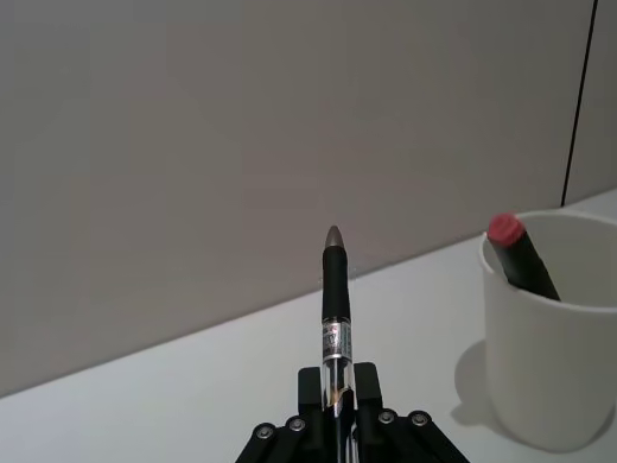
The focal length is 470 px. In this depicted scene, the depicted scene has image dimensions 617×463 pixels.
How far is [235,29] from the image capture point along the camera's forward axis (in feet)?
0.960

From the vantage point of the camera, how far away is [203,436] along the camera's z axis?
291mm

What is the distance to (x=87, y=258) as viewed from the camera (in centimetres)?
31.7

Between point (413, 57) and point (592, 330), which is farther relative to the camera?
point (413, 57)

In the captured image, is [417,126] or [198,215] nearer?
[198,215]

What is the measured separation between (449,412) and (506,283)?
0.414 feet

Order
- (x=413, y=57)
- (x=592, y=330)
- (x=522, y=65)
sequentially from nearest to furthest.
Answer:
(x=592, y=330) < (x=413, y=57) < (x=522, y=65)

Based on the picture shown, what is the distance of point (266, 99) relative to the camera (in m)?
0.319

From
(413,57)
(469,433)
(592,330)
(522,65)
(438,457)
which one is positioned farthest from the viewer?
(522,65)

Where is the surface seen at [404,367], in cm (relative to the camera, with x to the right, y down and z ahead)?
(6.7, 9.5, 32.6)

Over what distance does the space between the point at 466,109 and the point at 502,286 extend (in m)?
0.226

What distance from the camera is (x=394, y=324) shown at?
1.187ft

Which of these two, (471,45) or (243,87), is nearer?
(243,87)

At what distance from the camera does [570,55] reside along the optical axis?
16.06 inches

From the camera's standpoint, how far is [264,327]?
367 millimetres

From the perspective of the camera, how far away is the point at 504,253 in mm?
190

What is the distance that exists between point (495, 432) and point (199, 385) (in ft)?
0.635

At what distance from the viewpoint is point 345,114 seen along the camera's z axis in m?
0.347

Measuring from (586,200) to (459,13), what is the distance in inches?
10.49

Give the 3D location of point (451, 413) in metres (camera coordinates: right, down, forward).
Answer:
(0.090, 0.115, 0.293)

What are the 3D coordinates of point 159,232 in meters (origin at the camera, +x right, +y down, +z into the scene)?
(-0.104, 0.000, 0.330)

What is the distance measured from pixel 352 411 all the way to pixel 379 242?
0.262 metres

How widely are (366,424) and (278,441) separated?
28 mm
